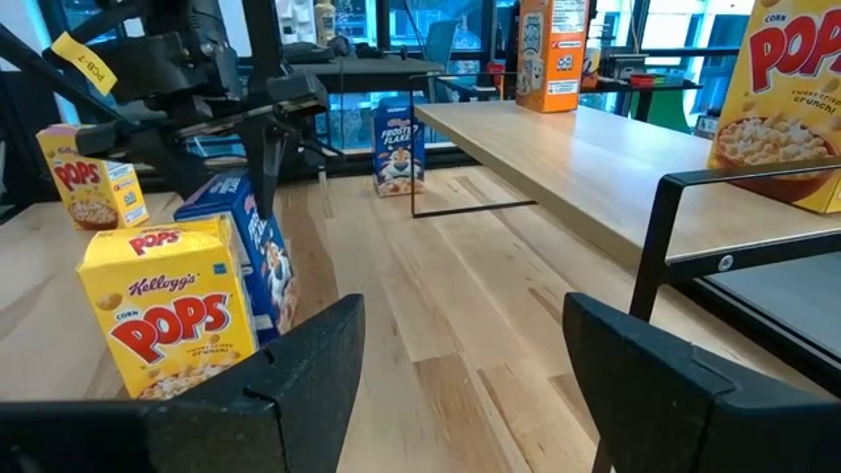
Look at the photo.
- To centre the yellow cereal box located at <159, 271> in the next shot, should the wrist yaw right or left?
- Left
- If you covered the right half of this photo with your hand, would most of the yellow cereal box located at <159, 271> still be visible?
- Yes
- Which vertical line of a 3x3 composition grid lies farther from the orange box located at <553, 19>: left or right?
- Left
